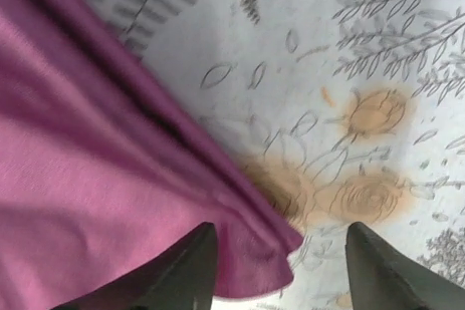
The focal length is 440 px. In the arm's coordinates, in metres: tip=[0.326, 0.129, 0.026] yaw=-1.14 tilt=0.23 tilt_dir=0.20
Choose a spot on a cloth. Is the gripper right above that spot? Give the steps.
Cloth: at (40, 172)
Spot straight below the gripper: (278, 187)
Error right in the picture: about -0.082 m
Error up in the picture: about 0.017 m
Picture right, in the arm's axes = (cos(yaw), sin(yaw)) = (cos(-1.14), sin(-1.14)) = (0.418, -0.909)
Picture up, in the arm's axes = (-sin(yaw), cos(yaw)) = (0.909, 0.418)
Move = error right * picture right + error up * picture up = -0.082 * (0.418, -0.909) + 0.017 * (0.909, 0.418) = (-0.019, 0.082) m
Target = tip + move = (0.326, 0.129) + (-0.019, 0.082) = (0.307, 0.211) m
Distance to move = sqrt((-0.019)^2 + 0.082^2) = 0.084 m
Lined up (within 0.02 m)? 0.084 >= 0.02, so no
